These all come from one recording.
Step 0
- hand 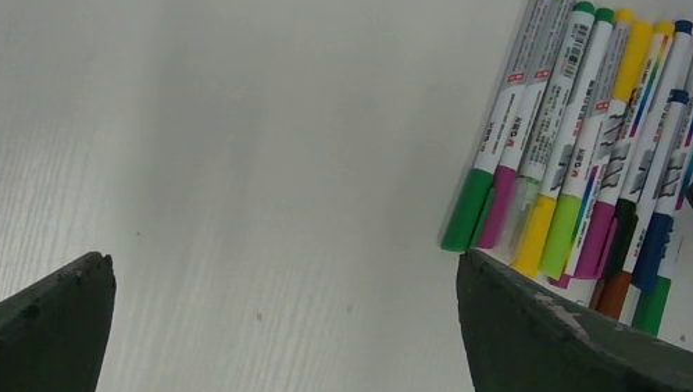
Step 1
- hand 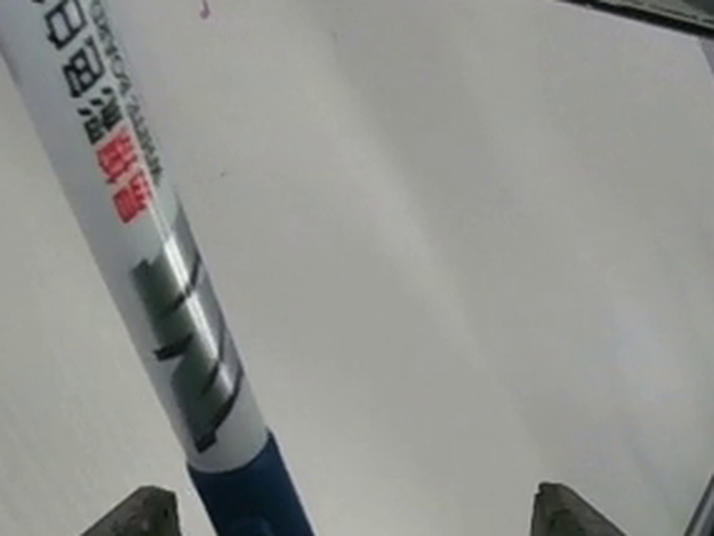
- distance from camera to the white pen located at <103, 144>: 10.0 centimeters.
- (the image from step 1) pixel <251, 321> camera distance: 30.6 centimeters.
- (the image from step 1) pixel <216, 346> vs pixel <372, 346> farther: Pixel <372, 346>.
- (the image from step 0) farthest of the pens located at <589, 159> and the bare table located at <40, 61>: The pens.
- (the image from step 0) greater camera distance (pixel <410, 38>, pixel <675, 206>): Pixel <675, 206>.
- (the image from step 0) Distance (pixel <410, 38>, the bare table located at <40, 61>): 16.3 centimeters.
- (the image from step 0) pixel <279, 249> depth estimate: 26.9 centimeters.
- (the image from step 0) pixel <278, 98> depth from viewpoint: 26.5 centimeters.
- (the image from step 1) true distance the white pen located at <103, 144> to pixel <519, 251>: 32.4 centimeters.
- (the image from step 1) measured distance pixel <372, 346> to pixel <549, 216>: 12.6 centimeters.
